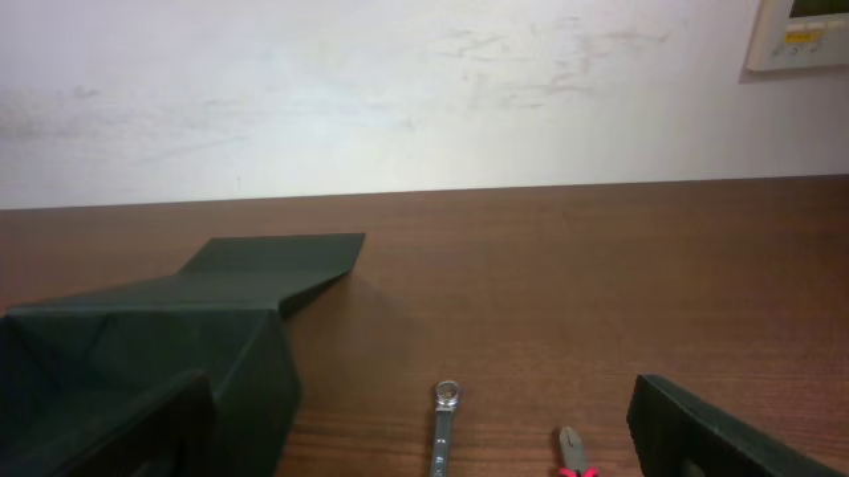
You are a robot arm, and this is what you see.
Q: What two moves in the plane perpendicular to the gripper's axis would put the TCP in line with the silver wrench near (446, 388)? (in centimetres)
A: 1.9 right / 17.3 down
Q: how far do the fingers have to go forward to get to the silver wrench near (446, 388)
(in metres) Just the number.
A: 0.181
